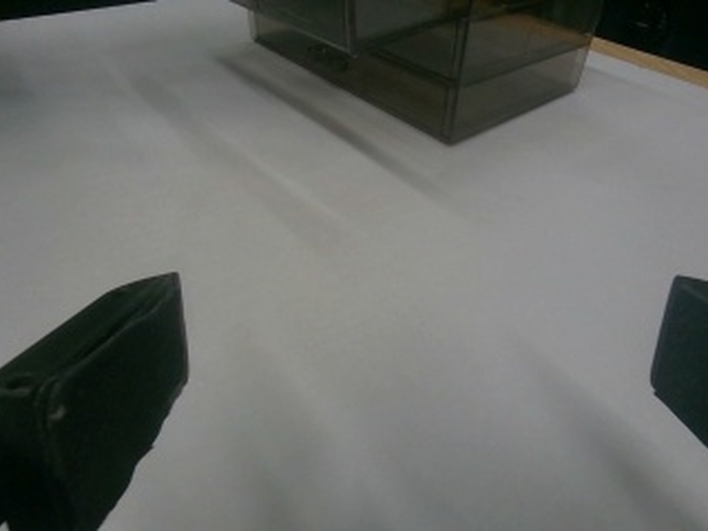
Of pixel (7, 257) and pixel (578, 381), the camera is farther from pixel (7, 257).
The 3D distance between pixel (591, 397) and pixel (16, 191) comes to 11.1 inches.
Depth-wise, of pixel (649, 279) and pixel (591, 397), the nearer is pixel (591, 397).
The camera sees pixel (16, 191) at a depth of 9.9 inches.
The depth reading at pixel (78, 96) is 13.2 inches.
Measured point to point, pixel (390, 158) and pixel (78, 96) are 9.0 inches apart.
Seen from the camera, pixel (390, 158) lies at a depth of 10.6 inches.
